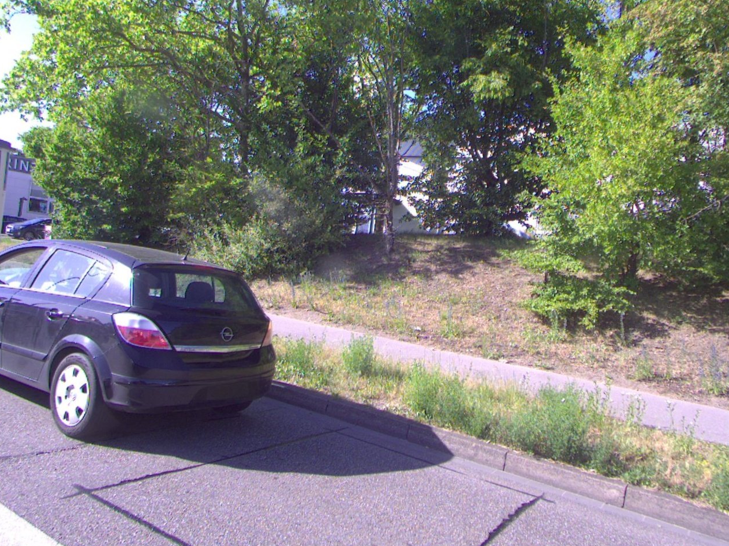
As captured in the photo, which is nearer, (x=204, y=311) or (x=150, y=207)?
(x=204, y=311)

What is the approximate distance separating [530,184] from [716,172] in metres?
5.73

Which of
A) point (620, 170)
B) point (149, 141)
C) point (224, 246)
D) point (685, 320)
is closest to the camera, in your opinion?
point (620, 170)

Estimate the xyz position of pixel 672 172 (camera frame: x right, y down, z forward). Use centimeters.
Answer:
(529, -166, 947)

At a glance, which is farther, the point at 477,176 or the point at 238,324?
the point at 477,176

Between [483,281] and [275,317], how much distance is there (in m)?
8.54

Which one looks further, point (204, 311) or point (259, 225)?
point (259, 225)

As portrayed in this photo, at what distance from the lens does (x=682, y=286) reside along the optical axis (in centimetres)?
1116

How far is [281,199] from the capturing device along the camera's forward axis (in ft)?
48.6

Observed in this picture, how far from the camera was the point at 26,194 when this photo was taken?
55.4 meters

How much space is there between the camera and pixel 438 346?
10.1 metres

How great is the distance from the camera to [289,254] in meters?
14.8

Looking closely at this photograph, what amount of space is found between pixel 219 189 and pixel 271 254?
7.12 feet

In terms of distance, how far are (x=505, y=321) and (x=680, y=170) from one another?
13.2 feet

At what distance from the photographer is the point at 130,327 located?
4266 mm

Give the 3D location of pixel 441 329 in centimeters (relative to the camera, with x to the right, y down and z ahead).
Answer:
(146, 102, 1058)

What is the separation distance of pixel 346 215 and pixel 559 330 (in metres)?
8.58

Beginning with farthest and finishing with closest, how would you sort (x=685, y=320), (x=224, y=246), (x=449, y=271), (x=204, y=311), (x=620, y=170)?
(x=224, y=246) > (x=449, y=271) > (x=685, y=320) > (x=620, y=170) > (x=204, y=311)

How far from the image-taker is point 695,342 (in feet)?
30.9

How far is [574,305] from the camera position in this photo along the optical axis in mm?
10061

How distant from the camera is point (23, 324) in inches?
198

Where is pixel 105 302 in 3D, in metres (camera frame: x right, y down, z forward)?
(-1.95, 0.22, 4.46)

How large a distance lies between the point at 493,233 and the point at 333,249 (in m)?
4.76
